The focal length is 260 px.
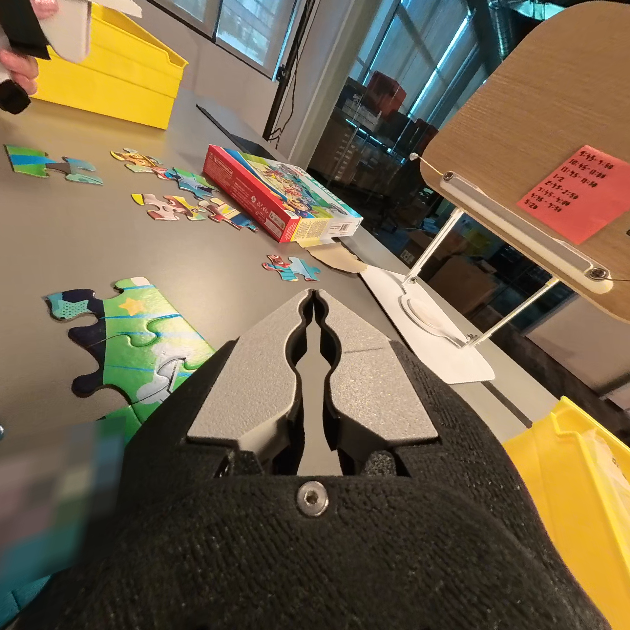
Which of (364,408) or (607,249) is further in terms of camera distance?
(607,249)

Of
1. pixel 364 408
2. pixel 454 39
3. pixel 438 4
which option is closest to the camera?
pixel 364 408

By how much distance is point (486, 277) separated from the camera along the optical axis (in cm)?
250.9

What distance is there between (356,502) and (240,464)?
0.026m

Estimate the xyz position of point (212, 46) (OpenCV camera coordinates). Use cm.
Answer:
(-93.9, -246.0, 242.1)

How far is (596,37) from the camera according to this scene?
28.6cm

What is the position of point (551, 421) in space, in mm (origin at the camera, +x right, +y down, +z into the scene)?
(139, 63, 156)

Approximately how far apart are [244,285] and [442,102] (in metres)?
6.133

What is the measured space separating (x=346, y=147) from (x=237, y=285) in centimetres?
389.7

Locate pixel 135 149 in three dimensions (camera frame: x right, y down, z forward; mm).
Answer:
(-235, -216, 346)

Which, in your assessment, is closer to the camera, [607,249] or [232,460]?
[232,460]

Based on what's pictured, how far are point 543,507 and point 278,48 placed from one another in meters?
4.000

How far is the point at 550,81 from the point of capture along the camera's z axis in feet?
1.001

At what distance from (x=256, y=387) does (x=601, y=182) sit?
391 millimetres

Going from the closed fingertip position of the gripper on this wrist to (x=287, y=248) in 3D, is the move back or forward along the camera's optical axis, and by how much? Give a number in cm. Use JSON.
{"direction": "forward", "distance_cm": 20.4}

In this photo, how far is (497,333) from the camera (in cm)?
285.8

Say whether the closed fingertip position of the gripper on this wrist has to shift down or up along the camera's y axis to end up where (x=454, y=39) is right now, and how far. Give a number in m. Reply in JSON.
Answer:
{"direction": "up", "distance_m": 4.113}

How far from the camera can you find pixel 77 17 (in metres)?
0.215

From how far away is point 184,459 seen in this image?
0.060 metres

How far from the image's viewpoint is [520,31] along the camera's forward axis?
3.513 m

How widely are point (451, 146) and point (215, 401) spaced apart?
445mm

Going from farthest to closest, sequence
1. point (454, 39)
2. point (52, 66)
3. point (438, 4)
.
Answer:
point (454, 39) → point (438, 4) → point (52, 66)

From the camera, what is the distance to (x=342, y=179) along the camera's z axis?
3.864 m

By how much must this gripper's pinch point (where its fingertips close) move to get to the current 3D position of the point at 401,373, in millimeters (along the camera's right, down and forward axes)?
(27, 32, -71)

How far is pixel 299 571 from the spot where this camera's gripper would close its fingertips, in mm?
124

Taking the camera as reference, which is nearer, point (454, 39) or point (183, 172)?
point (183, 172)

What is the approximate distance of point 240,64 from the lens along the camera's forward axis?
2651 millimetres
